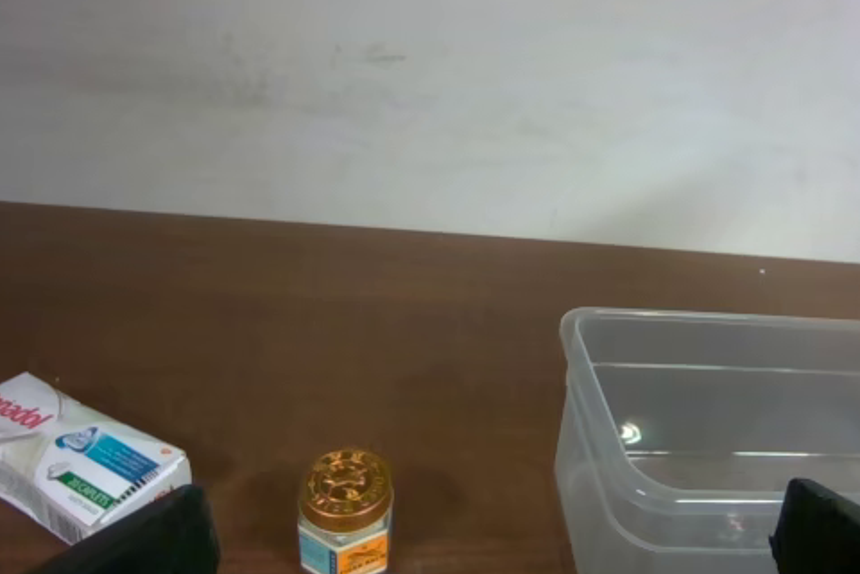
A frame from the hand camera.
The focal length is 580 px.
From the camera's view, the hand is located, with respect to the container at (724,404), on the left.
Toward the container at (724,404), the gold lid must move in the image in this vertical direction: up.
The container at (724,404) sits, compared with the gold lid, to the right in the photo.
